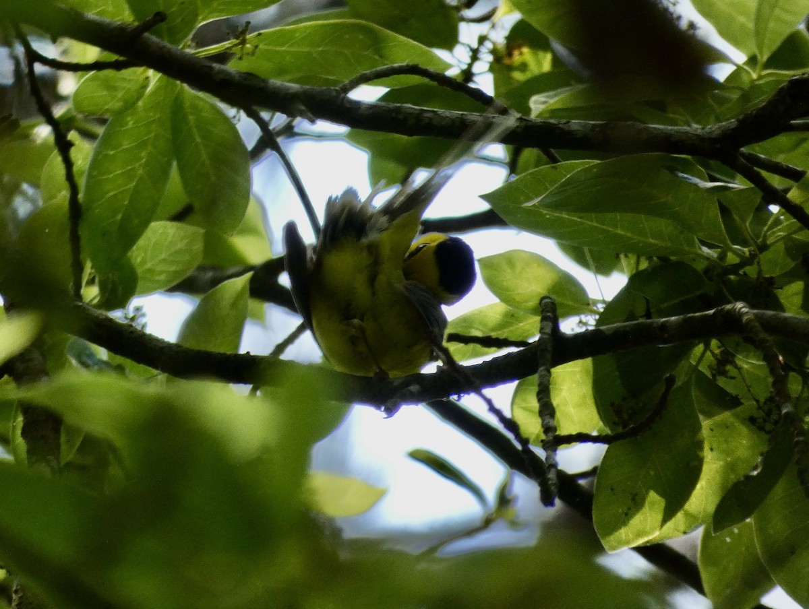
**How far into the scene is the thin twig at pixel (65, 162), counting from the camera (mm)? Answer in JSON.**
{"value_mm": 380}

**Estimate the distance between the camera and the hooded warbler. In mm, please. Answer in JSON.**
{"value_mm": 464}

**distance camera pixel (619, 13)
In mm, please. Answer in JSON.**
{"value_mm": 228}

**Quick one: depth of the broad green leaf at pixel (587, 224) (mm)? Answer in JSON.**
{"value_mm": 361}

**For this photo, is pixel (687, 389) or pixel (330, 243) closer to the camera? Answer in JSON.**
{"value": "pixel (687, 389)"}

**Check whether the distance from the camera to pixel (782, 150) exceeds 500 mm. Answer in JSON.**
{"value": false}

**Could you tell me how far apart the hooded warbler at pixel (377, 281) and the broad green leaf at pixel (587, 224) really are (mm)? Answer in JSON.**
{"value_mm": 122}

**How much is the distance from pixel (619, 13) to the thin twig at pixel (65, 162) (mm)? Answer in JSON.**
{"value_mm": 210}

